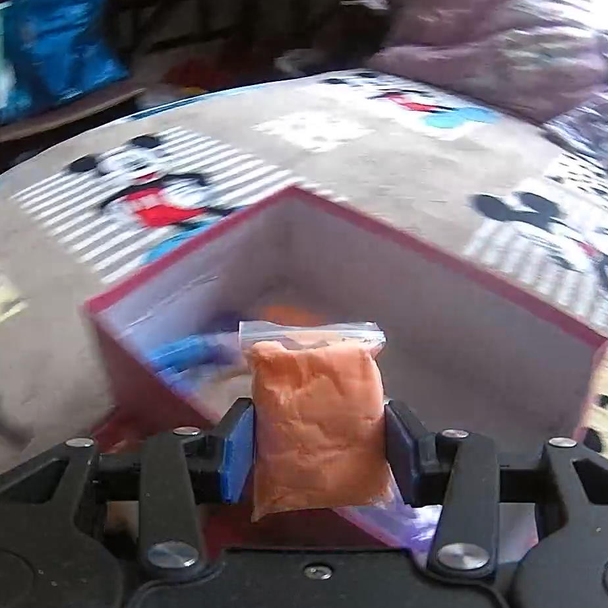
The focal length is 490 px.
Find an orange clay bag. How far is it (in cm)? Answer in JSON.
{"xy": [316, 419], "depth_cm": 13.1}
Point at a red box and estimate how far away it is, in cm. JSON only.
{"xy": [183, 281], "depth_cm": 34.1}
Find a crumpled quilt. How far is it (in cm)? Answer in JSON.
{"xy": [514, 36], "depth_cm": 91.3}
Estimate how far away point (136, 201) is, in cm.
54.6
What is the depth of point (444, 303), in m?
0.353
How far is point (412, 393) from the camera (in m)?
0.367
